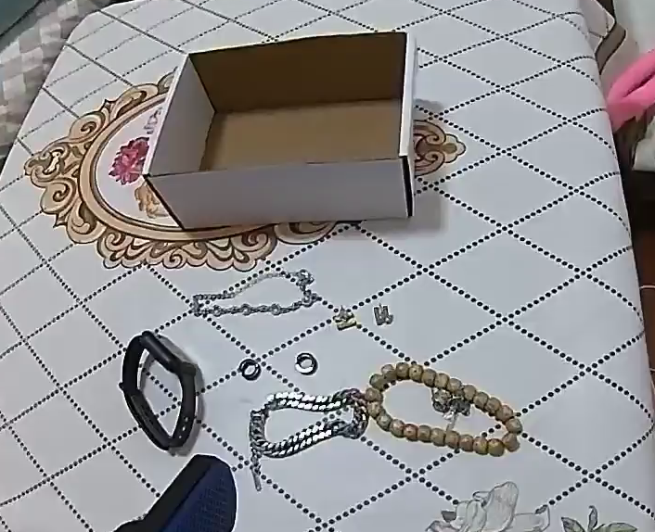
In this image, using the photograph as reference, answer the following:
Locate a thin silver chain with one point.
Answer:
(253, 296)

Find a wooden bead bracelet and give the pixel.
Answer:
(448, 410)

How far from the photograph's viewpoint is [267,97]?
0.451 meters

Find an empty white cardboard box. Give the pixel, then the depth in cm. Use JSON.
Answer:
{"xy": [286, 132], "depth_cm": 44.3}

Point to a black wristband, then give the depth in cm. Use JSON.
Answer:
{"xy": [162, 391], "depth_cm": 36.8}

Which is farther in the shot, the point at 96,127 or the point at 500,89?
the point at 96,127

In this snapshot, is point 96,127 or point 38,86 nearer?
point 96,127

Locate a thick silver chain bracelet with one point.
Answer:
(309,425)

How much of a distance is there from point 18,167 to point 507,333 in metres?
0.471

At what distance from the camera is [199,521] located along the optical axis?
0.320 feet

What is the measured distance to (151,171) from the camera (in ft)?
1.209

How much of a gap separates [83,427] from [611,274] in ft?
1.240

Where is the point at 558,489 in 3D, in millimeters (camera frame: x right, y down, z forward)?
(128, 130, 291)

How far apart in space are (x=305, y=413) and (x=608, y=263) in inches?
8.61

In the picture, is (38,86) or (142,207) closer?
(142,207)

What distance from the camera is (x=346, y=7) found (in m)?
0.508

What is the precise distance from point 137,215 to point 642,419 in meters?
0.391

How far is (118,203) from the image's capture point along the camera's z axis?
0.449 meters

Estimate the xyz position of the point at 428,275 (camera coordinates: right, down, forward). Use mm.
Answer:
(65, 6, 368)

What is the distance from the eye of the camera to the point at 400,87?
0.428 m

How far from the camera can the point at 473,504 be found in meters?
0.299

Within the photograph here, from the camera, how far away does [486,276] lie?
36.0cm
